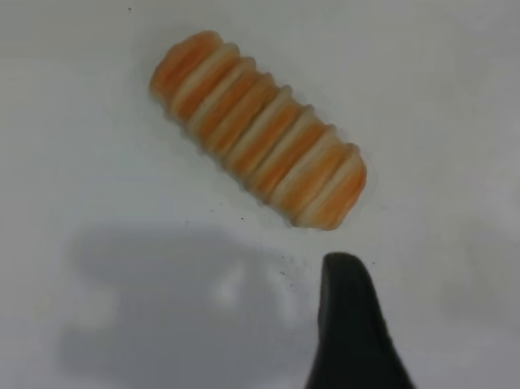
Q: how wide the bread at <288, 157> is (millimetres)? Roughly is fine.
A: about 55 mm
Q: What depth does the camera see the bread at <288, 157> at (millimetres)? Roughly is fine.
A: about 328 mm
Q: How long do you think the bread at <288, 157> is (millimetres)? Roughly is fine.
A: about 132 mm
